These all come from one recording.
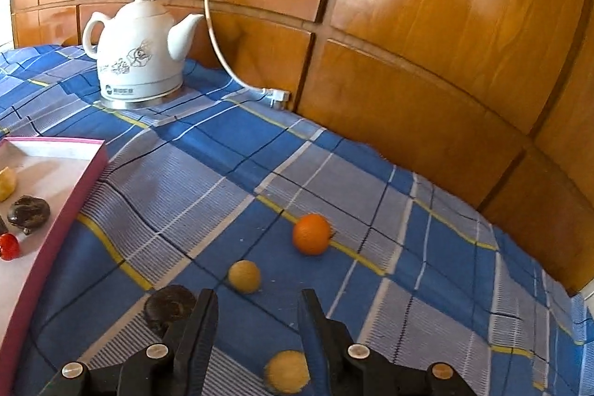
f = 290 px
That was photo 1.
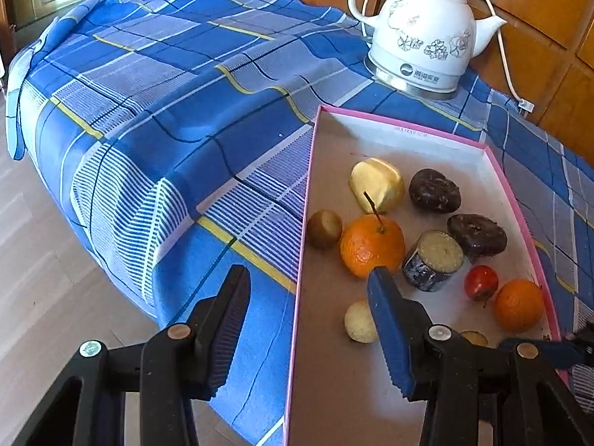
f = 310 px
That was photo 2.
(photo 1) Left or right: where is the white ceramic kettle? Left.
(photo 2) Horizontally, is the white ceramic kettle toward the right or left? Right.
